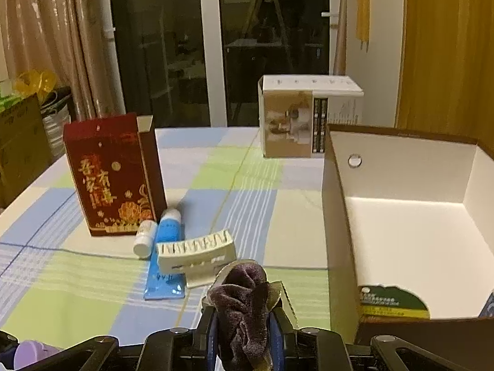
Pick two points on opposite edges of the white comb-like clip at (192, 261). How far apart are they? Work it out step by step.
Real size ≈ 8.7 cm
Endpoints: (159, 269), (235, 253)
Apparent size = √((235 - 159)² + (269 - 253)²) = 78 px
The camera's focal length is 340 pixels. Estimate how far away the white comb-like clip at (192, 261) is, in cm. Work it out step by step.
Depth = focal length × real size / apparent size = 340 × 8.7 / 78 = 37.9 cm
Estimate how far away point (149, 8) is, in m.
1.581
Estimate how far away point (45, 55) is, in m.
1.477
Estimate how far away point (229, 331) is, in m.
0.131
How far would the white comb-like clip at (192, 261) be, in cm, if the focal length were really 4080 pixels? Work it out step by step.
Depth = focal length × real size / apparent size = 4080 × 8.7 / 78 = 455.1 cm
